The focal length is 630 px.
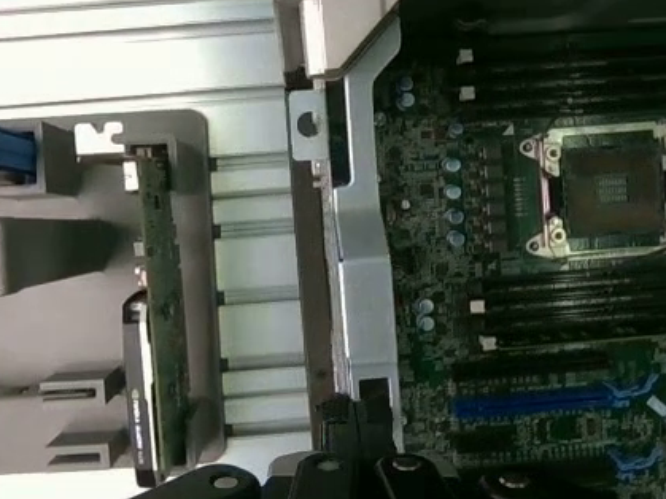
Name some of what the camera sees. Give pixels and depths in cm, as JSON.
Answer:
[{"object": "motherboard", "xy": [577, 318], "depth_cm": 36.0}, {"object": "gpu", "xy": [167, 318], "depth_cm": 31.2}]

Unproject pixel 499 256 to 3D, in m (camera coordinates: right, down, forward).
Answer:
(0.095, 0.004, 0.360)

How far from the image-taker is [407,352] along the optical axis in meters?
0.361

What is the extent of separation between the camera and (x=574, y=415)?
367 millimetres

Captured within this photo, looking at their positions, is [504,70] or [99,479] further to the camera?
[99,479]

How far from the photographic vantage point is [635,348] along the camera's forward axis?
14.37 inches

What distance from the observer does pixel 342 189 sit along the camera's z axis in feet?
0.720

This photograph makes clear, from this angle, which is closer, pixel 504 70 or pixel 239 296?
pixel 504 70

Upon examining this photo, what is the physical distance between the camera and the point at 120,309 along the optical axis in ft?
1.208

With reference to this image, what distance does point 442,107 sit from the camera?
0.351m

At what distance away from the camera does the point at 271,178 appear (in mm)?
371

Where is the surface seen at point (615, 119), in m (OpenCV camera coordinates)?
(0.162, -0.074, 0.357)

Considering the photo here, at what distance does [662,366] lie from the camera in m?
0.367

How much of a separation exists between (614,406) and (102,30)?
37.1 cm

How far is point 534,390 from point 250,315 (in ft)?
0.561

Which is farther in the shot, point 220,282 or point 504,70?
point 220,282

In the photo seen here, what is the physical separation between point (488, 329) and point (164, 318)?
0.177 metres

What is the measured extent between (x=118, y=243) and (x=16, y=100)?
106 mm
